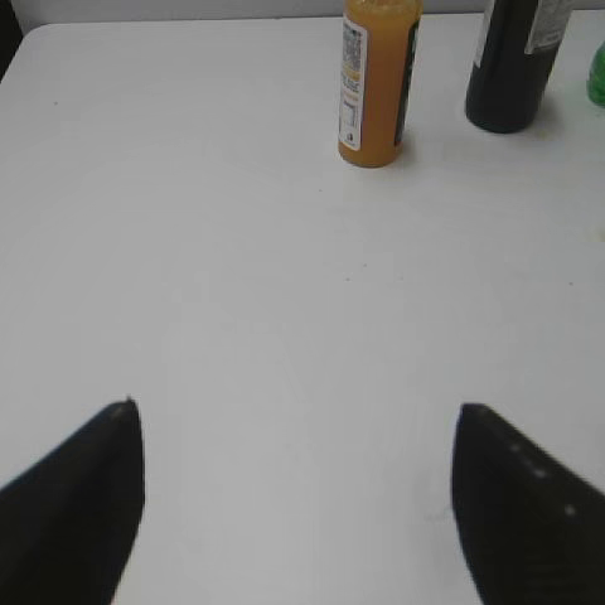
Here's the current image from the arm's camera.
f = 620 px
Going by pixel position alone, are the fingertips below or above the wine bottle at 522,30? Below
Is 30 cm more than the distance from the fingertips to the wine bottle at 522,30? No
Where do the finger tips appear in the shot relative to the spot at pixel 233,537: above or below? Above
